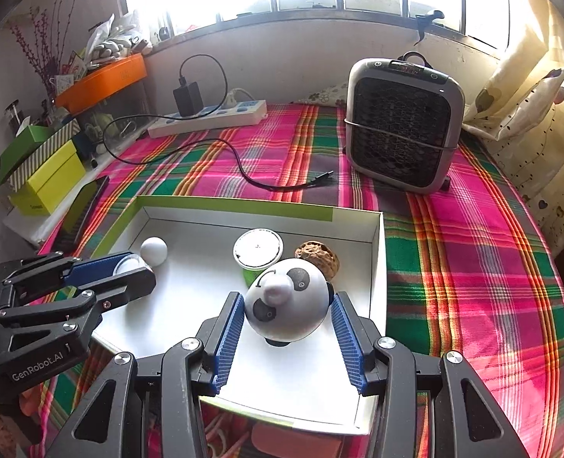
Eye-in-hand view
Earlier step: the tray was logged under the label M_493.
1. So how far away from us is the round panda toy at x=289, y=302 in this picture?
roughly 0.104 m
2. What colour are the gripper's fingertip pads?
blue
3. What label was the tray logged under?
M_493
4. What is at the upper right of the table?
It is a boxy grey appliance with a dark front grille.
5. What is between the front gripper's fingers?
a round panda-like object
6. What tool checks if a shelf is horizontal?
a spirit level
